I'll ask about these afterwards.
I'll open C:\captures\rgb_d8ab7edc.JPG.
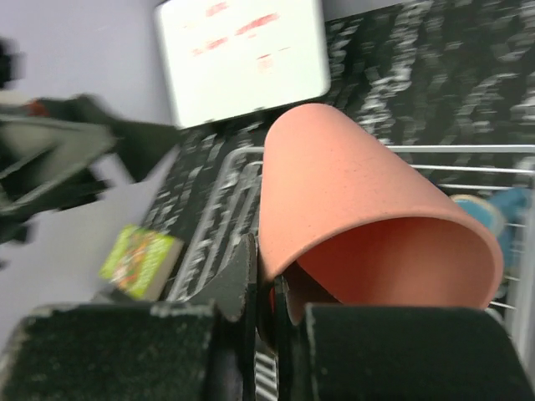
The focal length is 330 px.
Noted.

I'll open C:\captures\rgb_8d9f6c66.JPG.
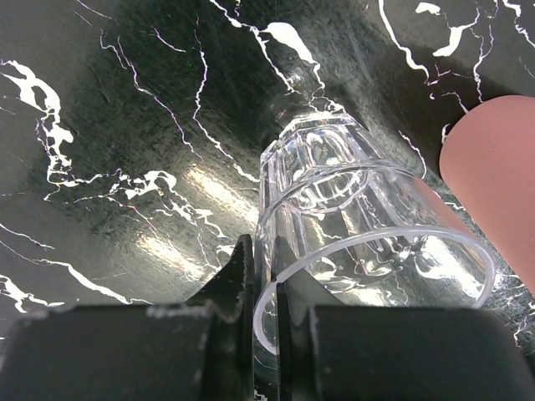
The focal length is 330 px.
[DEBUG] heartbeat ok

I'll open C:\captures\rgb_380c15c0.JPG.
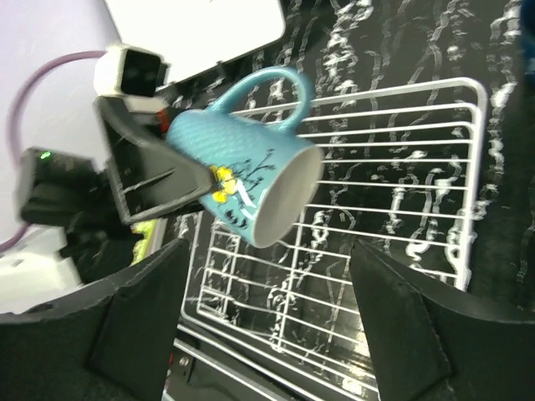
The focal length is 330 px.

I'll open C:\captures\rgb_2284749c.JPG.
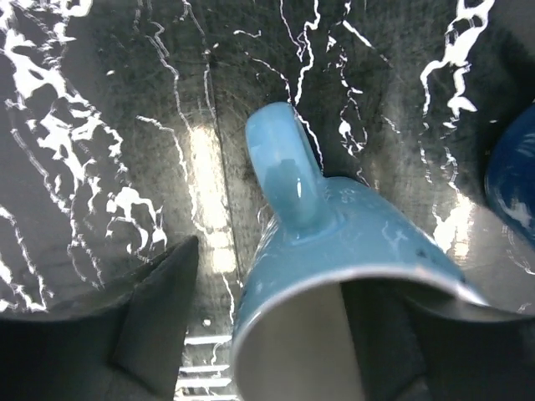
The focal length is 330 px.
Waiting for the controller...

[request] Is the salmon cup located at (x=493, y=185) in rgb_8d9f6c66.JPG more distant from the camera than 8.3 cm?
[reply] yes
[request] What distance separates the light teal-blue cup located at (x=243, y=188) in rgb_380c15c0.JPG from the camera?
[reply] 20.2 cm
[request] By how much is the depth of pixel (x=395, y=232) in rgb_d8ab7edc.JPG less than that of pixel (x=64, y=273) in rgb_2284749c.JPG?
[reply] 6.5 cm
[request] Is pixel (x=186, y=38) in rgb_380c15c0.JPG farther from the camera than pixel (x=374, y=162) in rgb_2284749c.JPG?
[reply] yes
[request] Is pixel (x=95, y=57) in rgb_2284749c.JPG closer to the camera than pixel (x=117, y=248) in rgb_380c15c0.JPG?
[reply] yes
